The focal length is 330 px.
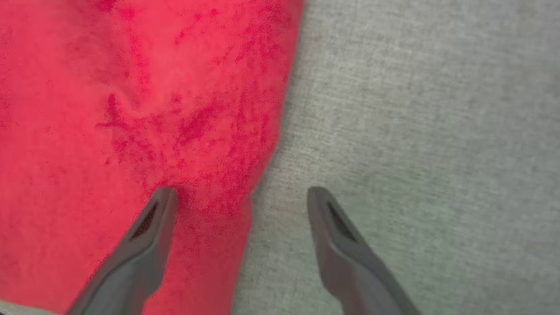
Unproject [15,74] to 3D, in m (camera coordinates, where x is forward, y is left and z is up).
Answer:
(0.116, 0.102, 0.033)

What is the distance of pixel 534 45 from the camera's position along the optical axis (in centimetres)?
12.4

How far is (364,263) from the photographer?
8.0 centimetres

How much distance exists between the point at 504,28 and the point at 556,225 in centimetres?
7.1

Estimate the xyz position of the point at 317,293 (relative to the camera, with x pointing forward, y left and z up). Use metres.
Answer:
(0.133, -0.015, -0.055)

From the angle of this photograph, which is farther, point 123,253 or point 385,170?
point 385,170

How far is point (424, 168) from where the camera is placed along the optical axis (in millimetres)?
127

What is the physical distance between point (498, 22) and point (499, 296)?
0.098 meters

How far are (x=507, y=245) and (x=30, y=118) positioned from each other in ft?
0.607

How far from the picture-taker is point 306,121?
130 millimetres

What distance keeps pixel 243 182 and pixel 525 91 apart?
104mm

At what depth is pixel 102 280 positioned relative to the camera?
6.6cm

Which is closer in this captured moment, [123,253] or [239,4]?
[123,253]

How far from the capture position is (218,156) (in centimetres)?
12.3

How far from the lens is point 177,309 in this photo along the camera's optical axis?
13.1cm

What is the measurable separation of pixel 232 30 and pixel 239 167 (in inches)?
1.94

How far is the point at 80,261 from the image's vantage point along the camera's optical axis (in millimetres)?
123

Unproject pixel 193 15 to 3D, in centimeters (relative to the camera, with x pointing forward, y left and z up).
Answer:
(12.1, 3.2, 5.3)

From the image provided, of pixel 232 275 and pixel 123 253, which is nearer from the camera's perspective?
pixel 123 253

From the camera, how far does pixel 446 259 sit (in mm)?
128

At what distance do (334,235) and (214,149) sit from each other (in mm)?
57
